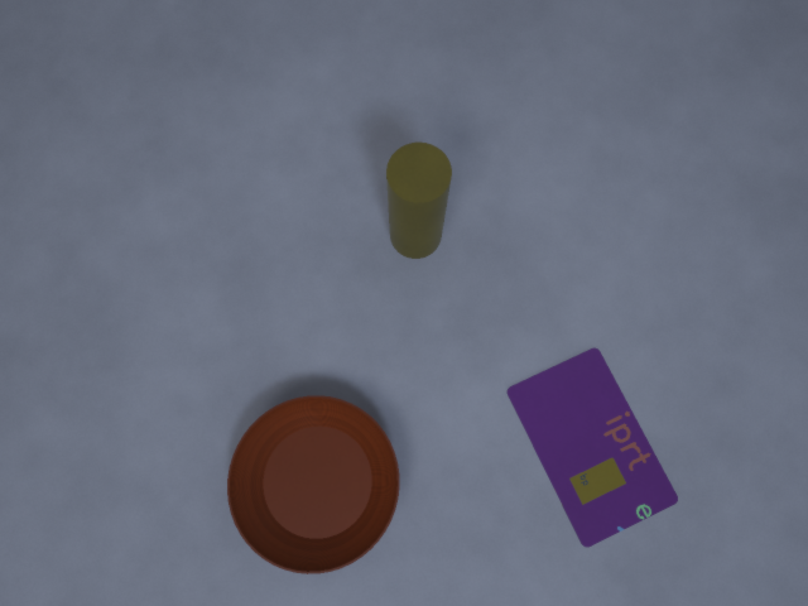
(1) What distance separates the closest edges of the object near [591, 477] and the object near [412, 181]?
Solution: 8.2 centimetres
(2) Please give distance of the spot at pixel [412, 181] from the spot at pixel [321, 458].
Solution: 14.4 centimetres
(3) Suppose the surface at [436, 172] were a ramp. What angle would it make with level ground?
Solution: 0 deg
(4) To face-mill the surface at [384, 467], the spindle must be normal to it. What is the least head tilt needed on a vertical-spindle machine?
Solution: 50 deg
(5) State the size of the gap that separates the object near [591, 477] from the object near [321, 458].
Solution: 6.8 centimetres
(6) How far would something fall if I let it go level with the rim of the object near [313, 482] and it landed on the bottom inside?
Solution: 1.5 centimetres
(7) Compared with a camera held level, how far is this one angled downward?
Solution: 76 deg
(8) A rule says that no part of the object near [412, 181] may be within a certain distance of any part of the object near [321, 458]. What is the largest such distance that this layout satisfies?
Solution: 8.5 centimetres
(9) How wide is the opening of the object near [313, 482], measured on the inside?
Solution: 7.9 centimetres
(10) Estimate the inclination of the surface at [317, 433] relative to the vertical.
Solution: 89 deg
